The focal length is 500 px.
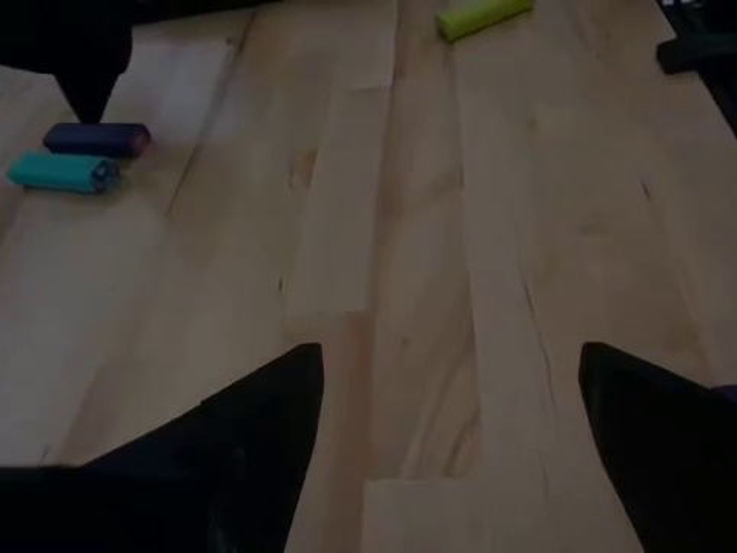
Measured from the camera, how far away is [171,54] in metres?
0.46

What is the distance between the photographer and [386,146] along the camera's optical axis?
31.5 centimetres

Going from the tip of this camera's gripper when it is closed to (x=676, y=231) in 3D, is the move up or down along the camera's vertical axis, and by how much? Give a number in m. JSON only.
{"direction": "up", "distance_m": 0.042}

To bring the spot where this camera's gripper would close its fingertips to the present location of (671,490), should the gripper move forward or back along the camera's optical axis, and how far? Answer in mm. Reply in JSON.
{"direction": "back", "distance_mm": 37}

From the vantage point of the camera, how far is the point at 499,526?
0.17 metres

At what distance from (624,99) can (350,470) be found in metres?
0.27

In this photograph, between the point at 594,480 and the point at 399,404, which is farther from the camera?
the point at 399,404

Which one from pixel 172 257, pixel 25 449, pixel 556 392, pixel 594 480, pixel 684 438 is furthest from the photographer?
pixel 172 257

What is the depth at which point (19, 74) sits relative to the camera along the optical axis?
0.50 m

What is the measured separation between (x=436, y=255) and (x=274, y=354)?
93 millimetres

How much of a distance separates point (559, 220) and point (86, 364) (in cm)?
25.1

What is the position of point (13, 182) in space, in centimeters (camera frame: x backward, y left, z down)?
(-36.8, 25.0, -6.7)

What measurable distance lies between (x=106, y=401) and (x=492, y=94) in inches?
11.22

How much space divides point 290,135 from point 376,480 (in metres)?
0.24

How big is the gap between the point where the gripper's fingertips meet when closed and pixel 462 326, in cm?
11.9

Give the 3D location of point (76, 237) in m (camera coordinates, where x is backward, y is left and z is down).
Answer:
(-0.326, 0.183, -0.025)

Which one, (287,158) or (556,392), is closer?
(556,392)

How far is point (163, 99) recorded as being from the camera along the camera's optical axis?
0.41 meters

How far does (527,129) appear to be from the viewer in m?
0.30

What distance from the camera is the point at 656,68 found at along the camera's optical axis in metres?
0.31

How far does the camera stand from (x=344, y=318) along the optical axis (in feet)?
0.79

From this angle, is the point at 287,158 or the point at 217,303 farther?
the point at 287,158

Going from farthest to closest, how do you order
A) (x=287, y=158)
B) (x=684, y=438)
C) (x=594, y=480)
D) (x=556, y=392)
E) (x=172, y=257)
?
(x=287, y=158) → (x=172, y=257) → (x=556, y=392) → (x=594, y=480) → (x=684, y=438)

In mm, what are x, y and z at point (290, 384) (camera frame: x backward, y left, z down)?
(-85, 13, 18)

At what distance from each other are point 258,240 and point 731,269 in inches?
9.41

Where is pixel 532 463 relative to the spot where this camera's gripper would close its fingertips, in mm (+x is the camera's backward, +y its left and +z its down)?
(-74, -43, 50)

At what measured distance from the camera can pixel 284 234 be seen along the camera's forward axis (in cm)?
28.7
